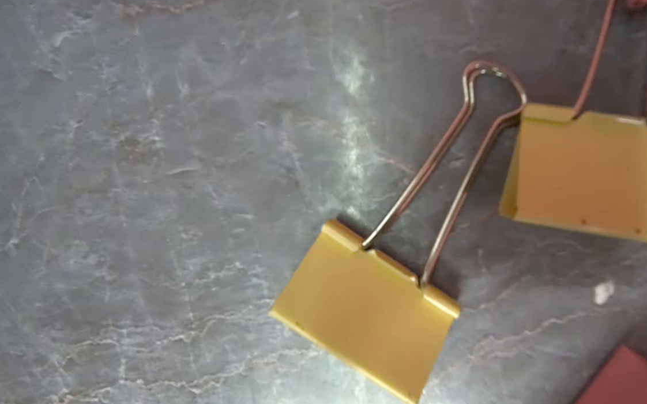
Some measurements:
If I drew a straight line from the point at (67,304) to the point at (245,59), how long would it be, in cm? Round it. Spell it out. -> Eleven centimetres
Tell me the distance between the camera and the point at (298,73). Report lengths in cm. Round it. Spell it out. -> Thirteen centimetres
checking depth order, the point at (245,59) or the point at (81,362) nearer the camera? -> The point at (245,59)
